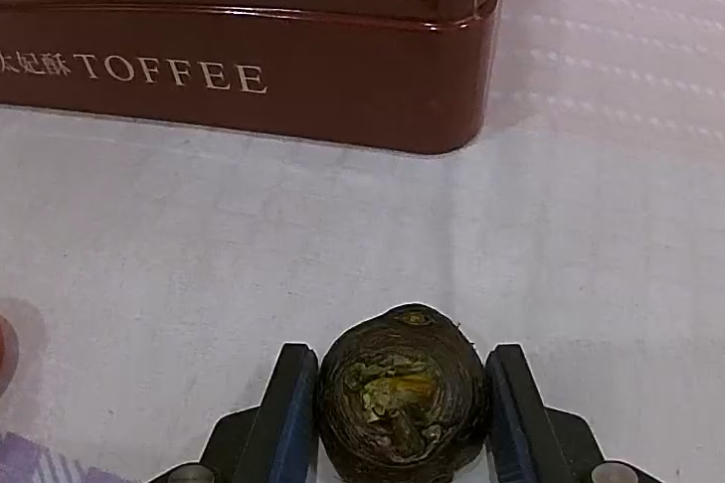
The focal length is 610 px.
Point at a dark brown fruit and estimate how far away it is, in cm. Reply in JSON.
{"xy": [402, 393], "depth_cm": 10.1}
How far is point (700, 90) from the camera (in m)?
0.181
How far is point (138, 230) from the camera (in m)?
0.148
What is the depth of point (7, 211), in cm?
15.1
